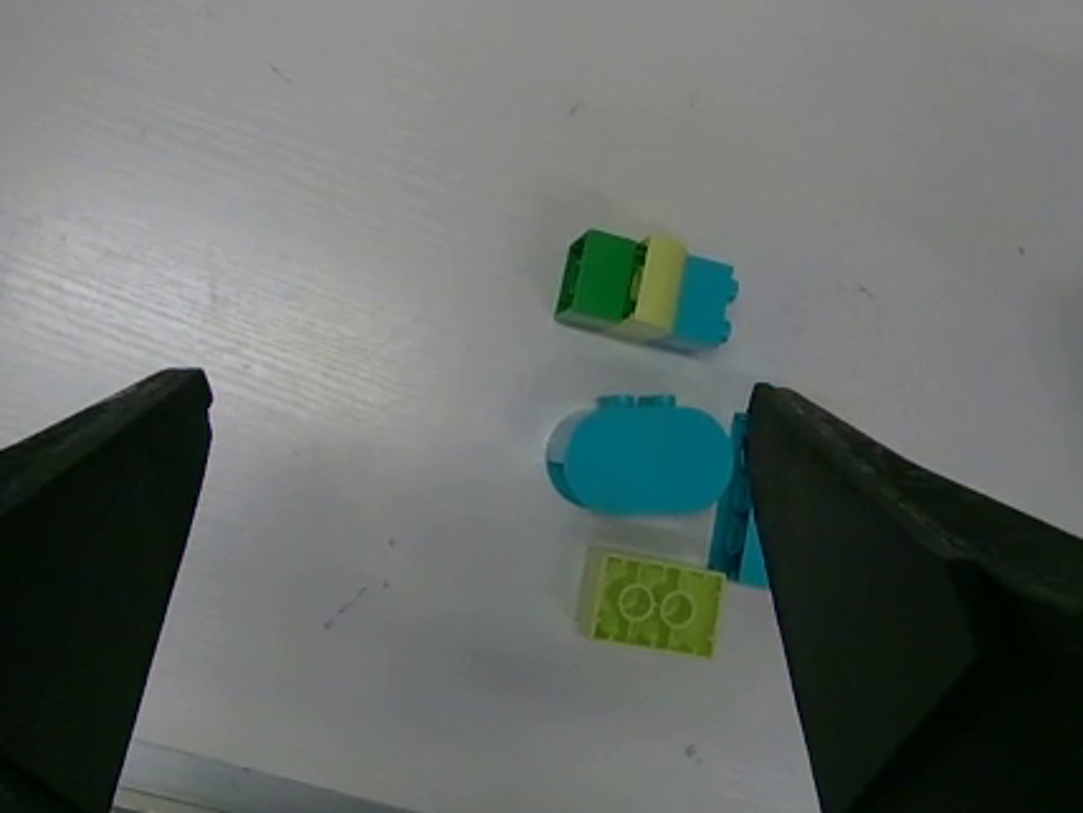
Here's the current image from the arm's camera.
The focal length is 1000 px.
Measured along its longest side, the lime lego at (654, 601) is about 5 cm.
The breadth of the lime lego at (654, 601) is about 3 cm.
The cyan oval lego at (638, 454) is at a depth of 35 cm.
